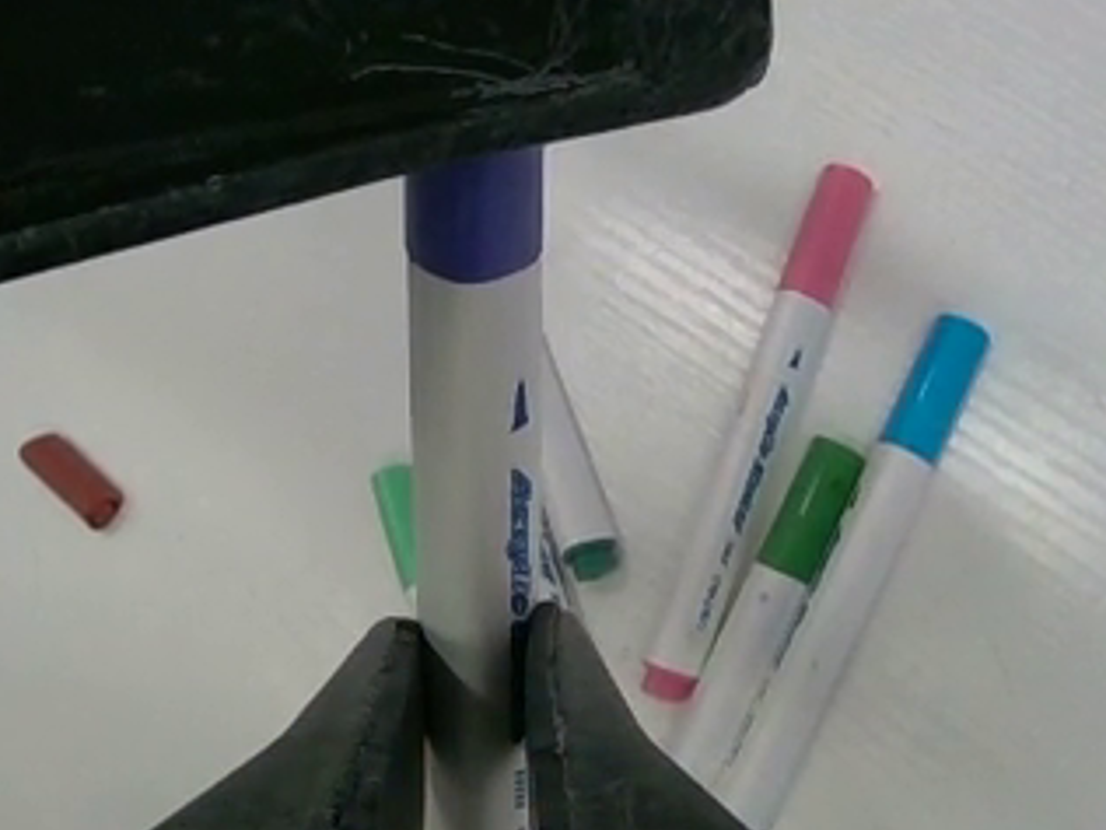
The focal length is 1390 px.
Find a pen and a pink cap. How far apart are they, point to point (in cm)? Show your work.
Pen: pixel (474, 460), depth ~ 13.6 cm
Pink cap: pixel (827, 225), depth ~ 30.1 cm
Offset in the image plane ~ 8.8 cm
Depth offset = 30.1 - 13.6 = 16.5 cm
Straight-line distance = sqrt(offset in the image plane**2 + depth offset**2) = sqrt(8.8**2 + 16.5**2) = 18.7 cm
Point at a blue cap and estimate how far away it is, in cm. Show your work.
Position in the image: (932, 379)
Edge pixels: (909, 448), (967, 321)
Span in the image = sqrt((967 - 909)**2 + (448 - 321)**2) = 140 px
Real span ~ 2.9 cm
Distance from the camera = focal length * real span / span in the image = 1390 * 2.9 / 140 = 28.8 cm
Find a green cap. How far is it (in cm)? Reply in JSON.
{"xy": [810, 506], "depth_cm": 29.1}
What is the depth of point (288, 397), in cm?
35.2
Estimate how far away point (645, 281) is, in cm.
32.1
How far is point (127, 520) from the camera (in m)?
0.36
